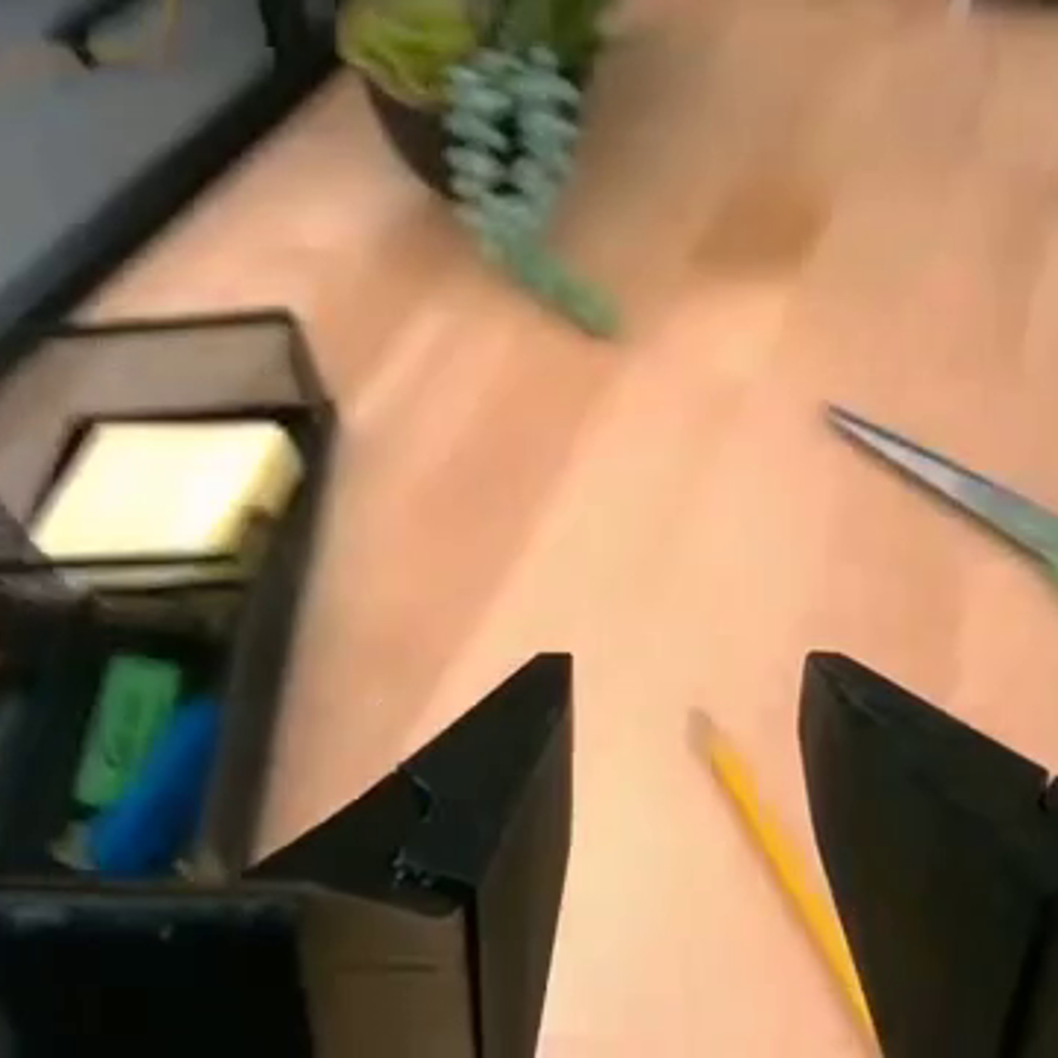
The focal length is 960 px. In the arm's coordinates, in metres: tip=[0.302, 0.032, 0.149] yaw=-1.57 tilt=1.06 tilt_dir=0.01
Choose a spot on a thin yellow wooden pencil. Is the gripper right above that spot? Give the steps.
Thin yellow wooden pencil: pixel (730, 768)
Spot straight below the gripper: (635, 1042)
Offset right in the picture ≈ 0.028 m
Offset up in the picture ≈ 0.069 m
Picture right, in the arm's axes = (cos(yaw), sin(yaw)) = (cos(-1.57), sin(-1.57)) = (0.001, -1.000)
Picture up, in the arm's axes = (-sin(yaw), cos(yaw)) = (1.000, 0.001)
Move = offset right × picture right + offset up × picture up = 0.028 × (0.001, -1.000) + 0.069 × (1.000, 0.001) = (0.069, -0.028) m
New position = tip + move = (0.302, 0.032) + (0.069, -0.028) = (0.371, 0.004) m
Length of the move = √(0.069² + (-0.028)²) = 0.074 m
Lined up (within 0.02 m)? 0.074 ≥ 0.02, so no
